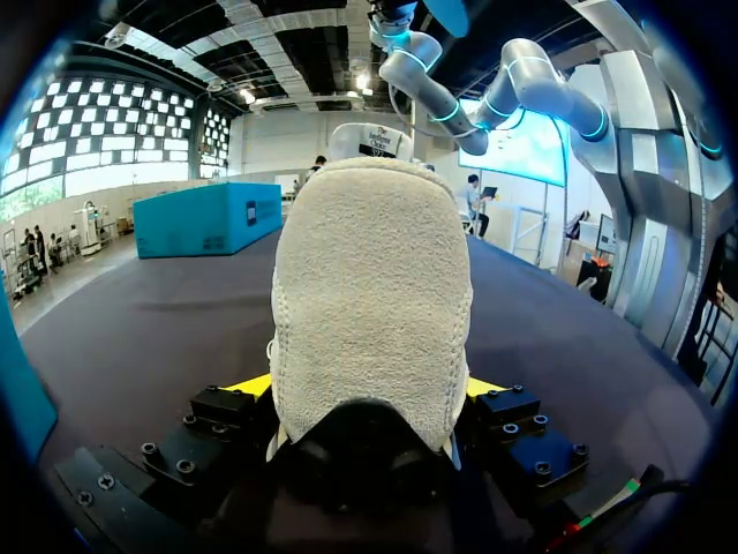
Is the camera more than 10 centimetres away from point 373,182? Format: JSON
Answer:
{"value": false}
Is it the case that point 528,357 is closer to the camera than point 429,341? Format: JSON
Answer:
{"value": false}
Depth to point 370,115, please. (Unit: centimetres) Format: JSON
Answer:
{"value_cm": 550.9}
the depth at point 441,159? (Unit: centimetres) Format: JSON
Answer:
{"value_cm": 453.4}
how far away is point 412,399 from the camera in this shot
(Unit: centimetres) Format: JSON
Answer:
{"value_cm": 6.5}
